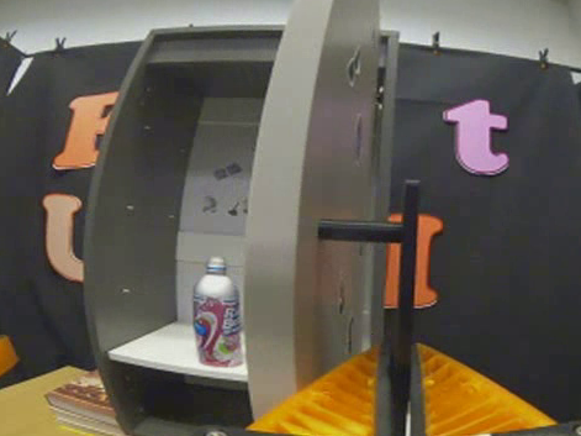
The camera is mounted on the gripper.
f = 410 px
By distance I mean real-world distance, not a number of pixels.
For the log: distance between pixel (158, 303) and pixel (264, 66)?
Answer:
21.8 in
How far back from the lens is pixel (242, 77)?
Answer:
27.4 in
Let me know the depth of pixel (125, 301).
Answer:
24.9 in
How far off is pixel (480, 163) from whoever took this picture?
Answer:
38.5 in
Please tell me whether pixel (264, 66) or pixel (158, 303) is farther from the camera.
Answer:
pixel (158, 303)
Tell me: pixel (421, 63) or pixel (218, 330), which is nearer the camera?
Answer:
pixel (218, 330)
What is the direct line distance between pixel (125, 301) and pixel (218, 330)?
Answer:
7.5 in
